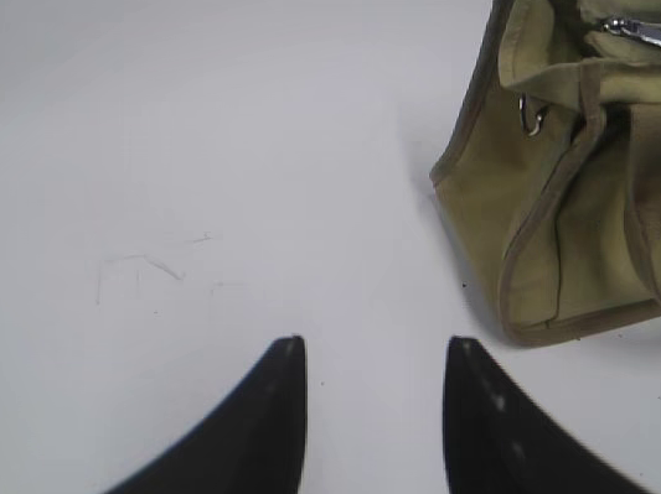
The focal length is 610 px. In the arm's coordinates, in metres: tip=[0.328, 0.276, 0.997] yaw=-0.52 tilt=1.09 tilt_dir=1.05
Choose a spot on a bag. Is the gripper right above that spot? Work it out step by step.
Bag: pixel (594, 177)
Where the gripper would land: below the picture
Error right in the picture ≈ 0.118 m
Error up in the picture ≈ 0.178 m
Picture right, in the arm's axes = (cos(yaw), sin(yaw)) = (cos(-0.52), sin(-0.52)) = (0.868, -0.497)
Picture up, in the arm's axes = (-sin(yaw), cos(yaw)) = (0.497, 0.868)
Move = error right × picture right + error up × picture up = 0.118 × (0.868, -0.497) + 0.178 × (0.497, 0.868) = (0.191, 0.096) m
New position = tip + move = (0.328, 0.276) + (0.191, 0.096) = (0.519, 0.372) m
Length of the move = √(0.191² + 0.096²) = 0.214 m
Lined up (within 0.02 m)? 0.214 ≥ 0.02, so no
